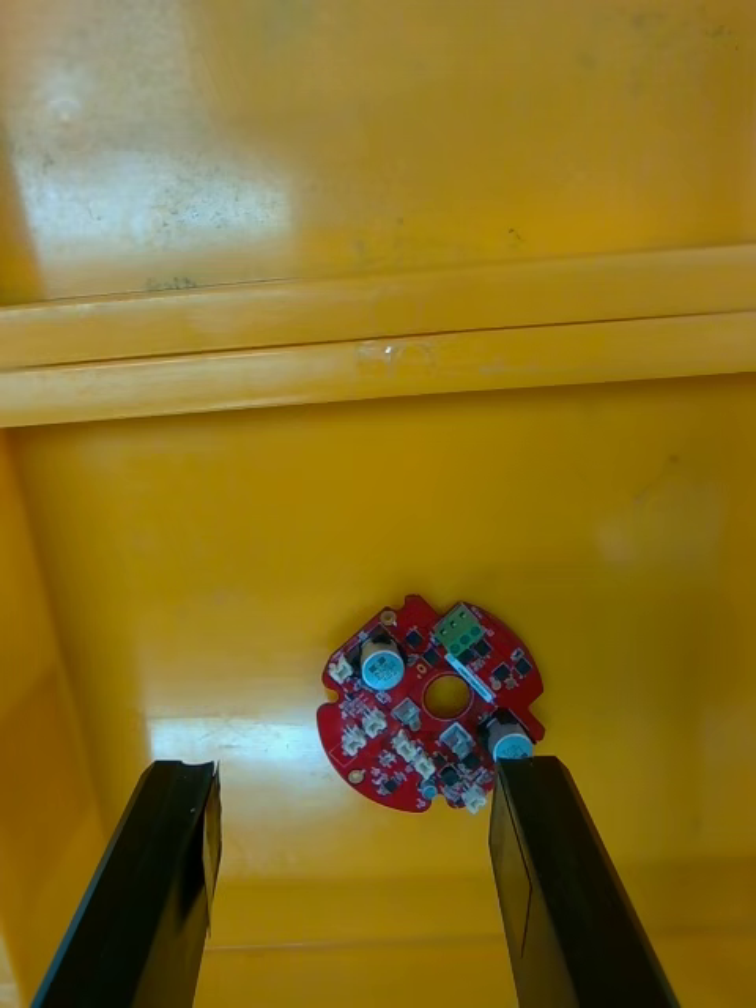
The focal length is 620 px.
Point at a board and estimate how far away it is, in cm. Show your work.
Position in the image: (433, 701)
Edges: (352, 786), (510, 628)
Size in the image = √((510 − 352)² + (786 − 628)²) = 223 px
True size ≈ 9.1 cm
Depth = focal length × true size / size in the image = 620 × 9.1 / 223 = 25.3 cm
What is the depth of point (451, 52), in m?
0.195
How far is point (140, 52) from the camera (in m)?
0.197
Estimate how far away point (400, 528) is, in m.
0.238
